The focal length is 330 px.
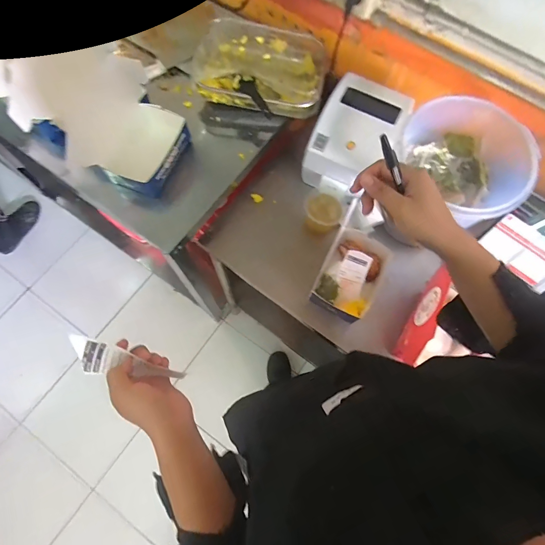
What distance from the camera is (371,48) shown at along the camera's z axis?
2.508 feet

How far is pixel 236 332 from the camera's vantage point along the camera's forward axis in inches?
56.37

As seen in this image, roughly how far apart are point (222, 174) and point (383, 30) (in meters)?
0.49

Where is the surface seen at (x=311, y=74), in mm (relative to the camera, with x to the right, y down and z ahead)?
(97, -492, 820)

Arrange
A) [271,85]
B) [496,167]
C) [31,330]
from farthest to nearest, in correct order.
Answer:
[31,330]
[271,85]
[496,167]

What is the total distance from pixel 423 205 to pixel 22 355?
1693 millimetres

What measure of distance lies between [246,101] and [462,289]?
60.2cm

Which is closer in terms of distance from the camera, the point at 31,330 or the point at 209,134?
the point at 209,134

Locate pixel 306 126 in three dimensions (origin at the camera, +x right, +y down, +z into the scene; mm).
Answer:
(80, -344, 780)

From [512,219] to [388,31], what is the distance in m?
0.49

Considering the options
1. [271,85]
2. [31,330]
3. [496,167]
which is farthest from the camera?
[31,330]

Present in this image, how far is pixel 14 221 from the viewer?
4.880 ft

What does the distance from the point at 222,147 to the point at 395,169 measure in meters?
0.60

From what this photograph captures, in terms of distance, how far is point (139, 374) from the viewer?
385 millimetres

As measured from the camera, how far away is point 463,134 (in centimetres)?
69.8

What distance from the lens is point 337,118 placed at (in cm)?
70.6

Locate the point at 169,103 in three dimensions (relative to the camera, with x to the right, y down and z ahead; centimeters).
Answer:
(-25.5, -42.0, 81.9)

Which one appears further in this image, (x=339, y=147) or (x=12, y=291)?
(x=12, y=291)

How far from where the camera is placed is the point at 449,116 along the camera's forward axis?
69.2cm

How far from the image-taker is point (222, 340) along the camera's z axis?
1.42 meters

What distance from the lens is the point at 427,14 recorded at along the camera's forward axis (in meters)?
0.66

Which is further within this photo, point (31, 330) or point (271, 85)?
point (31, 330)

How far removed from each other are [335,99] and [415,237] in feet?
1.57
